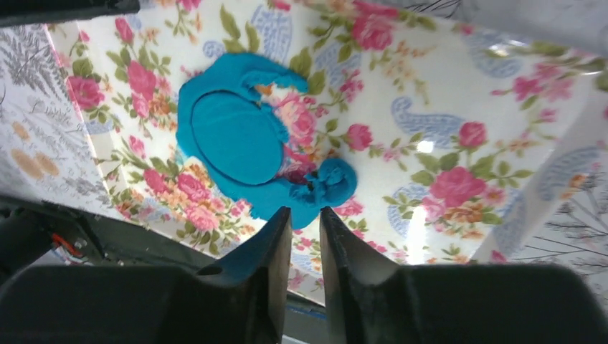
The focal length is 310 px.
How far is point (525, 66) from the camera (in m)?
0.122
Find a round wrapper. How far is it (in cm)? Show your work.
Position in the image: (237, 137)
Edges: (211, 65), (311, 222)
Apparent span = sqrt((311 - 211)^2 + (222 - 65)^2) = 186 px
Physical span: about 11.4 cm
Distance = focal length * physical span / apparent span = 310 * 11.4 / 186 = 19.0 cm
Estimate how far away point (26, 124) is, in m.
0.294
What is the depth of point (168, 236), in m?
0.307
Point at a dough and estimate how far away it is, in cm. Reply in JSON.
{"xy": [216, 79], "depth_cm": 17.6}
